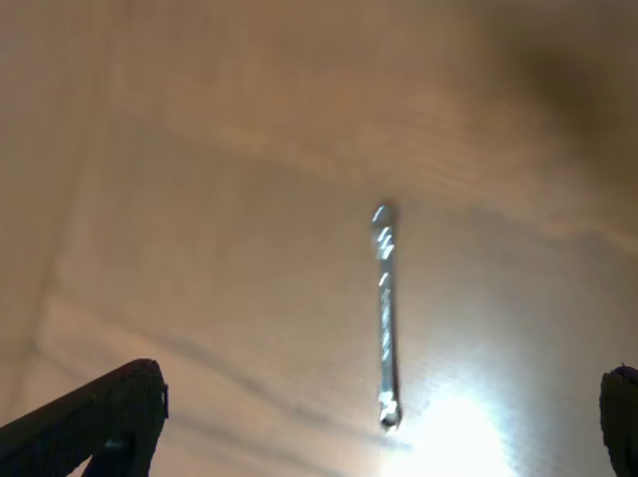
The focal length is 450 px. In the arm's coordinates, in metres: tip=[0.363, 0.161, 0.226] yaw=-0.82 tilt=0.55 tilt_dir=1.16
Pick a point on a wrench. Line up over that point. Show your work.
Wrench: at (385, 217)
Spot straight below the gripper: (462, 290)
Offset right in the picture ≈ -0.058 m
Offset up in the picture ≈ 0.055 m
Picture right, in the arm's axes = (cos(yaw), sin(yaw)) = (cos(-0.82), sin(-0.82)) = (0.682, -0.731)
Picture up, in the arm's axes = (-sin(yaw), cos(yaw)) = (0.731, 0.682)
Move = offset right * picture right + offset up * picture up = -0.058 * (0.682, -0.731) + 0.055 * (0.731, 0.682) = (0.001, 0.080) m
New position = tip + move = (0.363, 0.161) + (0.001, 0.080) = (0.364, 0.241) m
Length of the move = sqrt(0.001^2 + 0.080^2) = 0.080 m
Lined up before the move (within 0.02 m)? 0.080 >= 0.02, so no
